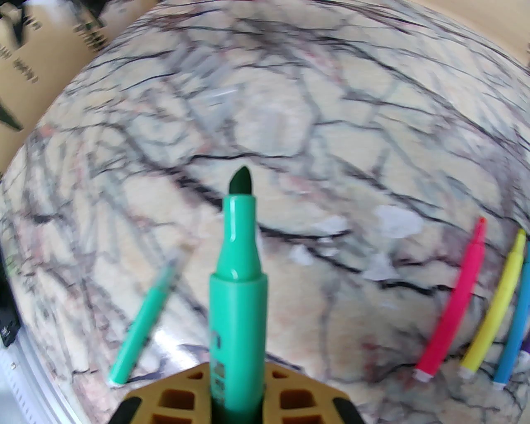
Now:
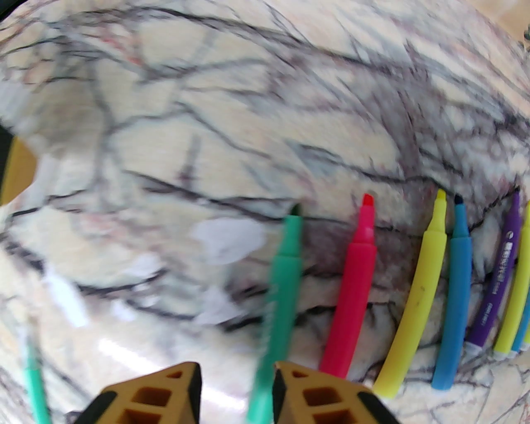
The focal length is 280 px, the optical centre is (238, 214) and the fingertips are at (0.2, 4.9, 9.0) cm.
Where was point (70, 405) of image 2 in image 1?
[187, 337]
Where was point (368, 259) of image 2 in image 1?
[478, 262]
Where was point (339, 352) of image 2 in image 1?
[449, 326]
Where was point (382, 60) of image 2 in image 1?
[499, 135]
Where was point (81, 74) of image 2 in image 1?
[288, 72]
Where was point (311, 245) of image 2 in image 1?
[447, 241]
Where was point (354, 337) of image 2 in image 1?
[460, 316]
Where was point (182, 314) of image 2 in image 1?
[352, 268]
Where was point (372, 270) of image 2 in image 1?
[479, 270]
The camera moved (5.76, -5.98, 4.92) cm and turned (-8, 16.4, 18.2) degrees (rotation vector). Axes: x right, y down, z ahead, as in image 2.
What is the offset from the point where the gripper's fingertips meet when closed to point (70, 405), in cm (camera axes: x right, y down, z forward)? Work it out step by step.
In image 1: (187, 337)
Lens distortion: too large to triangulate
Estimated depth ≈ 13.5 cm
Right of the camera ≈ -12.4 cm
Down from the camera ≈ 14.1 cm
Offset = (right, down, depth) - fingertips = (-12.4, 14.1, 13.5) - (0.2, 4.9, 9.0) = (-12.6, 9.2, 4.5) cm
Between the fingers? no
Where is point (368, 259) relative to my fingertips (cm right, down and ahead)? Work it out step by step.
In image 1: (478, 262)
Lens distortion: too large to triangulate
Estimated depth ≈ 11.9 cm
Right of the camera ≈ 6.1 cm
Down from the camera ≈ 2.1 cm
Offset = (right, down, depth) - fingertips = (6.1, 2.1, 11.9) - (0.2, 4.9, 9.0) = (5.9, -2.8, 2.9) cm
Between the fingers? no
